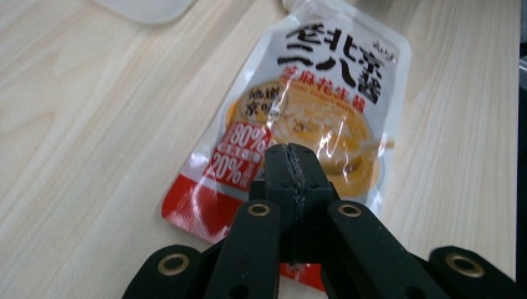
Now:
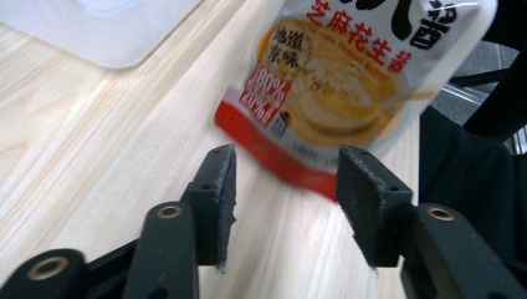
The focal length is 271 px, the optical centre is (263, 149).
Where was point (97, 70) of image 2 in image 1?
[130, 25]
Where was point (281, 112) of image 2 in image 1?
moved
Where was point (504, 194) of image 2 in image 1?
out of view
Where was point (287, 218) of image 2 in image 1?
hidden
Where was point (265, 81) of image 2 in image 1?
moved
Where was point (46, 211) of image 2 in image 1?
[79, 194]
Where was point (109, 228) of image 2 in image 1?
[150, 219]
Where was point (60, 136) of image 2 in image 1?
[91, 105]
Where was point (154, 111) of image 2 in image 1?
[197, 77]
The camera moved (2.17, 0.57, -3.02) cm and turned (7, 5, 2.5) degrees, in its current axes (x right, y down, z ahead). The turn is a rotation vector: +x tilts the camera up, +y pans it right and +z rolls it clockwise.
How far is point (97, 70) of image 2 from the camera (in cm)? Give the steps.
Same point in image 1: (130, 25)
Lens distortion: small
With the camera's turn undone = (130, 25) rotated by (-7, -5, -2.5) degrees = (102, 65)
Parallax in x = 102 - 97 = 5 px, too small to triangulate
Depth by eye ~ 18.5 cm
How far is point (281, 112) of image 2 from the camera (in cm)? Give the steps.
Same point in image 1: it moved, so can't triangulate
Depth by eye ~ 15.5 cm
